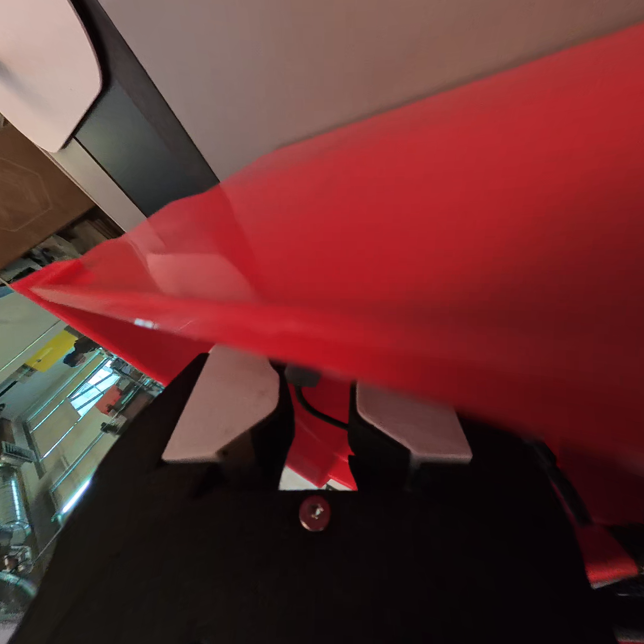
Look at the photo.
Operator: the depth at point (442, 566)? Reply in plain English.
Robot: Point (442, 566) sits about 44mm away.
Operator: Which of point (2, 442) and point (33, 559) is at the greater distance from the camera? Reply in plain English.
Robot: That's point (2, 442).
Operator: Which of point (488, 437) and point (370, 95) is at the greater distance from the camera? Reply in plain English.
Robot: Point (370, 95) sits farther back.
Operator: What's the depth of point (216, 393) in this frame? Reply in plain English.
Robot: I'd say 79mm.
